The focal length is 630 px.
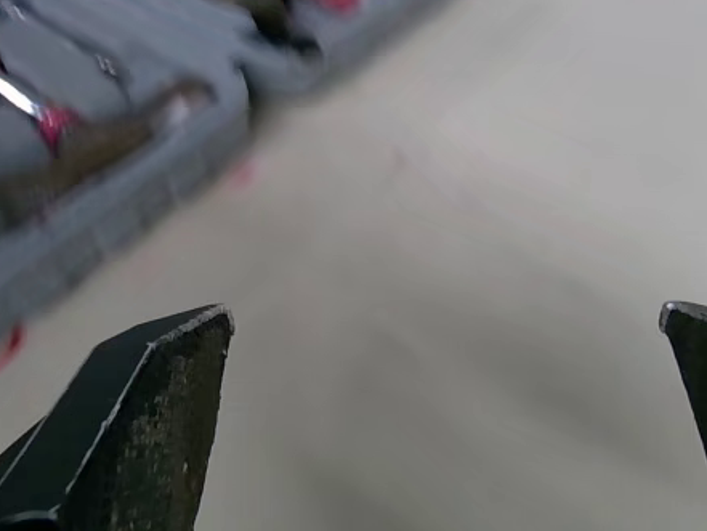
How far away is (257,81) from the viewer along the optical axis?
209mm

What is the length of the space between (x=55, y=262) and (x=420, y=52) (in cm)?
14.7

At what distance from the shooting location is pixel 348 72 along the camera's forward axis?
0.229 m

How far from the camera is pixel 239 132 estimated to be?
198 mm

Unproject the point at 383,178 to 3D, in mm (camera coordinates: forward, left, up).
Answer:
(196, -9, 27)

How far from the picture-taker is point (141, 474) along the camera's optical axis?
6.6 centimetres

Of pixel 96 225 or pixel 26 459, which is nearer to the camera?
pixel 26 459

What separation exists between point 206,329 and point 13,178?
0.118 metres

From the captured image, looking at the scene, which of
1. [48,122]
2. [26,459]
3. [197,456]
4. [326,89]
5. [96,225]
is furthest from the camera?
[326,89]

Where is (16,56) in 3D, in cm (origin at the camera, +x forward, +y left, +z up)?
(21.4, 11.1, 6.9)

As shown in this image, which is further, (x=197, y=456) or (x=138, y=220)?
(x=138, y=220)

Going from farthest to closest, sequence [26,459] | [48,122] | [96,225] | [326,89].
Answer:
[326,89] → [48,122] → [96,225] → [26,459]

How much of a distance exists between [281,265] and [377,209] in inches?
1.33

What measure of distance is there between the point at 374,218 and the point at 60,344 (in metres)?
0.091

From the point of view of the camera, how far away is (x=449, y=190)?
0.191 meters

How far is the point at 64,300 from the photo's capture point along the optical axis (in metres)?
0.175

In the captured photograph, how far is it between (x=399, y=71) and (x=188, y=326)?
169 mm

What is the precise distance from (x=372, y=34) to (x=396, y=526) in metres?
0.170

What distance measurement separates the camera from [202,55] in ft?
0.679

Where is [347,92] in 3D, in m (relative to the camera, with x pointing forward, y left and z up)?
(0.224, 0.002, 0.061)

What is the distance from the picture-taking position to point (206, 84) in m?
0.199

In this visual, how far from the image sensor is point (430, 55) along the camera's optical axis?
23.4cm

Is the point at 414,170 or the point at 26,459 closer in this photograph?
the point at 26,459
